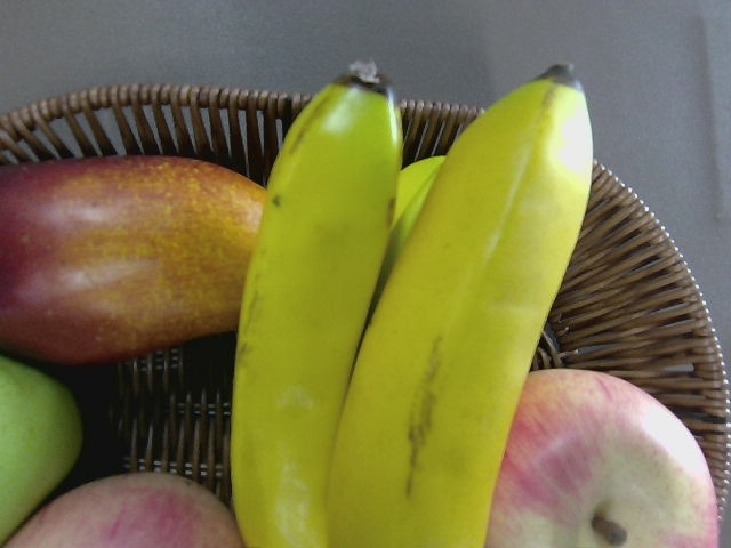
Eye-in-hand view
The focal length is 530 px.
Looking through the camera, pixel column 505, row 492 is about 14.2 cm away.
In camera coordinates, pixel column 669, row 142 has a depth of 24.5 cm.
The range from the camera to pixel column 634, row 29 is 24.5 cm.
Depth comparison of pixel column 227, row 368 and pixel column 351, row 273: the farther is pixel column 227, row 368.
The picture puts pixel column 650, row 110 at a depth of 24.4 cm.
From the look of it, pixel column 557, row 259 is 12.8 cm from the camera.
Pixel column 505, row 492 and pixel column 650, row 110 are 19.4 cm apart.
